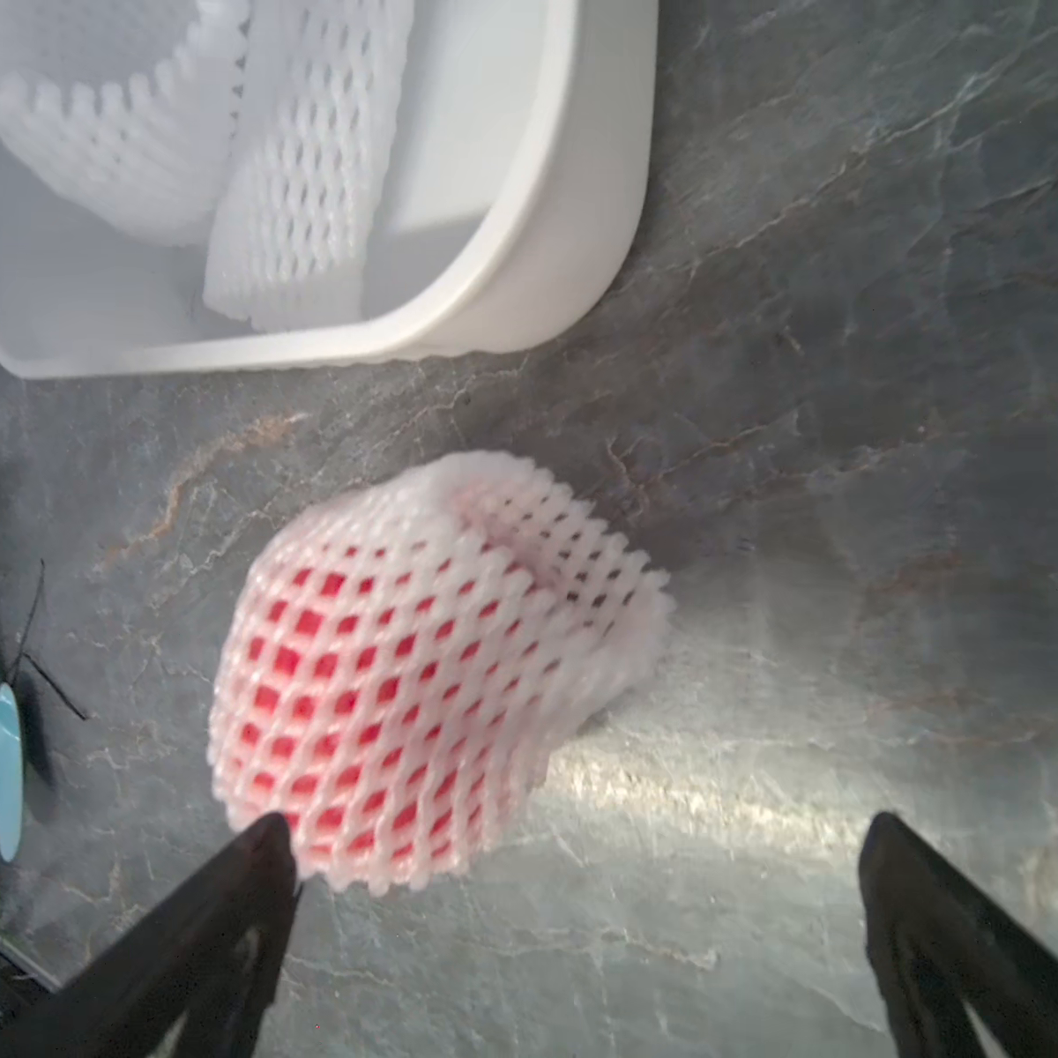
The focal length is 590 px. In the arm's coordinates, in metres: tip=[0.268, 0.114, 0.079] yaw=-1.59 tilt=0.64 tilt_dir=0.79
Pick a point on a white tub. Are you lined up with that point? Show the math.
White tub: pixel (505, 226)
Where the gripper would land if it went straight down: (700, 710)
Offset right in the picture ≈ -0.017 m
Offset up in the picture ≈ 0.097 m
Picture right, in the arm's axes = (cos(yaw), sin(yaw)) = (cos(-1.59), sin(-1.59)) = (-0.019, -1.000)
Picture up, in the arm's axes = (-sin(yaw), cos(yaw)) = (1.000, -0.019)
Move = offset right · picture right + offset up · picture up = -0.017 · (-0.019, -1.000) + 0.097 · (1.000, -0.019) = (0.097, 0.015) m
Goal = tip + move = (0.268, 0.114) + (0.097, 0.015) = (0.365, 0.129) m
Length of the move = √(0.097² + 0.015²) = 0.098 m
Lined up (within 0.02 m)? 0.098 ≥ 0.02, so no
